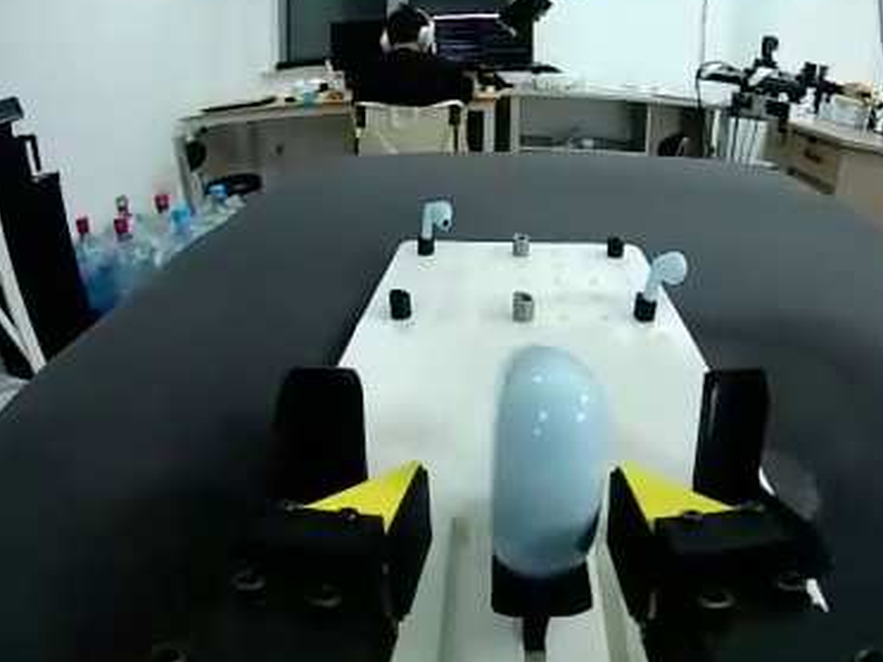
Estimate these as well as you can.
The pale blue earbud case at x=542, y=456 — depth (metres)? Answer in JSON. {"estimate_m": 0.090}
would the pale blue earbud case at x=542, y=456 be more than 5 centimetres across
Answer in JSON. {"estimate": false}
